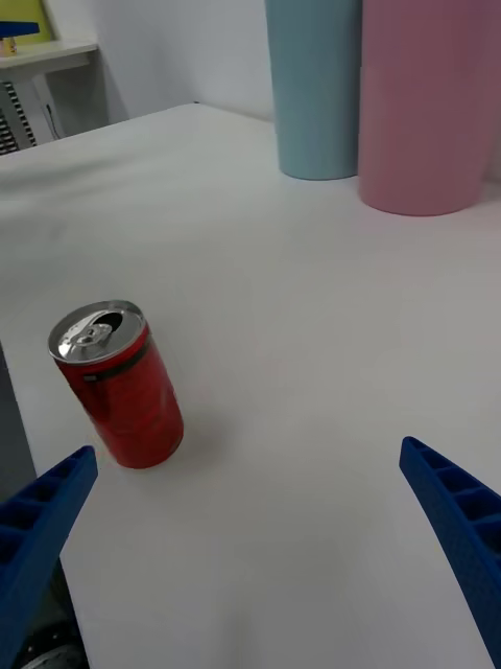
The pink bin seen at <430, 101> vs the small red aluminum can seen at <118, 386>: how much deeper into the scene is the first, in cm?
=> 18.7
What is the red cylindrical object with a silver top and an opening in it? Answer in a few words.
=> A drink can
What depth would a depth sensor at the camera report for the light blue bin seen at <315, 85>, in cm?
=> 51.2
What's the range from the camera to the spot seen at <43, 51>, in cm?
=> 150.6
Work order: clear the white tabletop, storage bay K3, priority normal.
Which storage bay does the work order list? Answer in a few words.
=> Bay K3
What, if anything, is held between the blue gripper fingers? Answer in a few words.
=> Nothing
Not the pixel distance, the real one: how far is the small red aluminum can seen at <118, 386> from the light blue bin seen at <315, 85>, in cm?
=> 48.0
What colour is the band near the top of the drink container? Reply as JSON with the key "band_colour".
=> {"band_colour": "black"}
